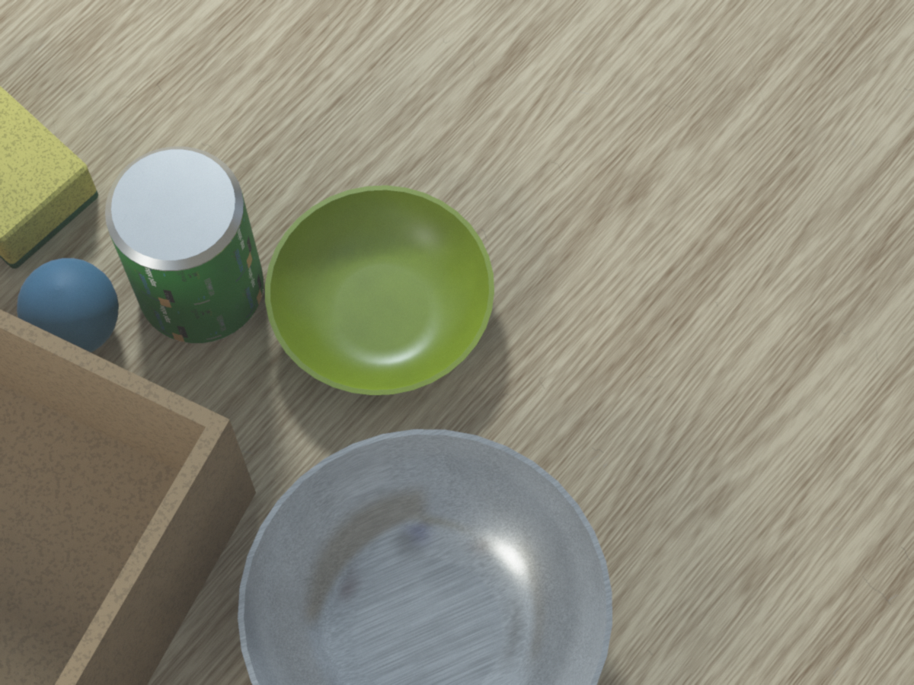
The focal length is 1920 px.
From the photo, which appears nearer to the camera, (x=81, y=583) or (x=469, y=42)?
(x=81, y=583)

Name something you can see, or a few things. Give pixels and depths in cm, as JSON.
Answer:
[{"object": "bowl", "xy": [379, 290], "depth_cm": 111.8}, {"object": "ball", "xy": [70, 302], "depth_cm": 106.2}]

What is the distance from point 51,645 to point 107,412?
0.427ft

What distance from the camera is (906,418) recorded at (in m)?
1.09

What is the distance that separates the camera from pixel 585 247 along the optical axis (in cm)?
113.1

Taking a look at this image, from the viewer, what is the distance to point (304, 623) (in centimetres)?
103.0

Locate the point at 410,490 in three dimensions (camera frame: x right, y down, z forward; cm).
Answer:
(-2.5, 8.1, 105.0)

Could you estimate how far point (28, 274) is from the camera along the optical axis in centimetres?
112.9

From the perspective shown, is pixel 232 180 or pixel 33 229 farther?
pixel 33 229

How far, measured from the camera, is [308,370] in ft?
3.51

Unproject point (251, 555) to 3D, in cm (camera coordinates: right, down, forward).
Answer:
(-10.7, 11.1, 100.1)

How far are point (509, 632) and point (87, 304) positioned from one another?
11.60 inches

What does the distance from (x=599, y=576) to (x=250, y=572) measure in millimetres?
181

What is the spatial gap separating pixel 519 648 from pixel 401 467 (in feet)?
0.38

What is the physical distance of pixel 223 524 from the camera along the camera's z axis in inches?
40.97

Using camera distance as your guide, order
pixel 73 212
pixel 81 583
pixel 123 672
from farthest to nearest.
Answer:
pixel 73 212 → pixel 81 583 → pixel 123 672

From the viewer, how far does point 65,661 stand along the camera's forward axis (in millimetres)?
1038

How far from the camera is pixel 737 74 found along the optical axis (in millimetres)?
1174
